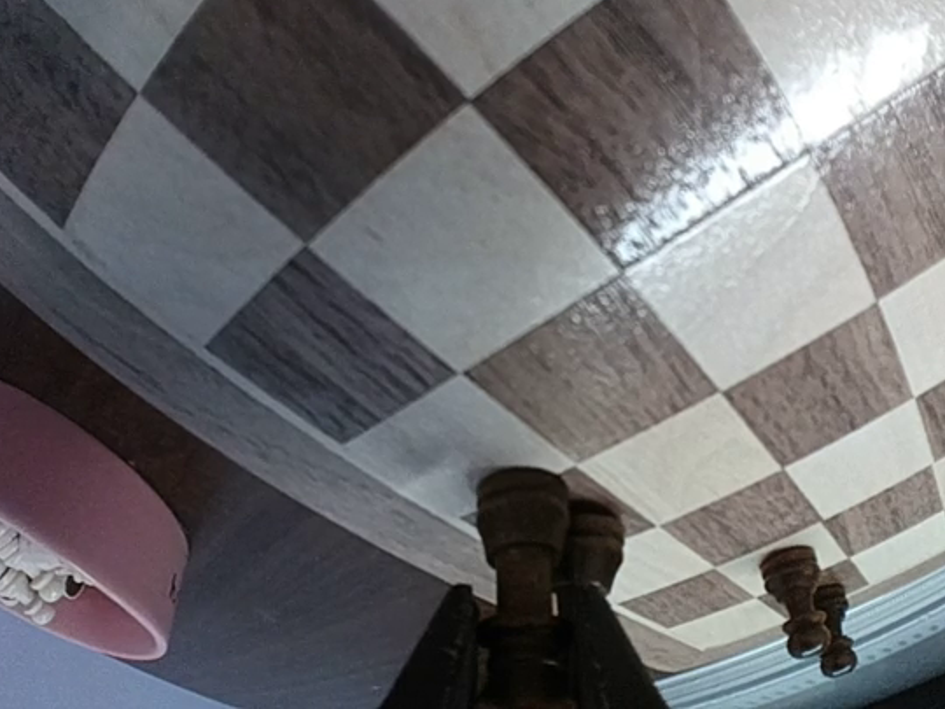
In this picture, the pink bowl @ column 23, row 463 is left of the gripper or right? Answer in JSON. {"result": "left"}
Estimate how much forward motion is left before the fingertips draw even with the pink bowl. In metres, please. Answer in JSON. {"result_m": 0.027}
